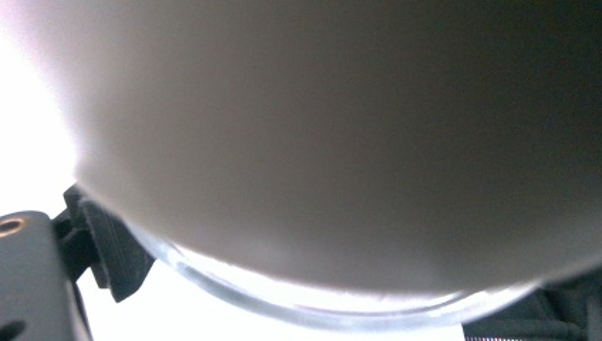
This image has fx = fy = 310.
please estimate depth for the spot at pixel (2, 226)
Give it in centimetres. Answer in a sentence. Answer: The spot at pixel (2, 226) appears at a camera distance of 6.8 centimetres.
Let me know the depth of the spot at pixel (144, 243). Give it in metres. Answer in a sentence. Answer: Relative to the camera, the spot at pixel (144, 243) sits at a depth of 0.079 metres.
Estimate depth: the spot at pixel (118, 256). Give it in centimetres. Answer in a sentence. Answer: The spot at pixel (118, 256) has a depth from the camera of 7.5 centimetres.
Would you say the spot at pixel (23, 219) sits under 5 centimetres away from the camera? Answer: No.
